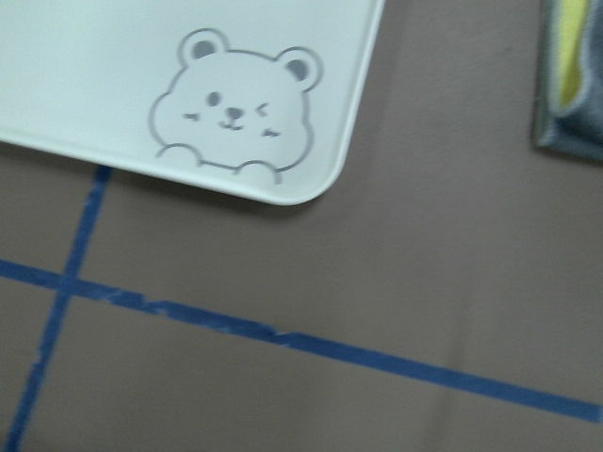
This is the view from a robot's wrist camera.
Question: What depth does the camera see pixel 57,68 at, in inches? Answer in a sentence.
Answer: From where the picture was taken, pixel 57,68 is about 11.7 inches away.

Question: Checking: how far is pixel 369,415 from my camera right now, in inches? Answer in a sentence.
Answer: Pixel 369,415 sits 10.4 inches from the camera.

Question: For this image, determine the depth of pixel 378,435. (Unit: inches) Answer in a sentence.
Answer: From where the picture was taken, pixel 378,435 is about 10.3 inches away.

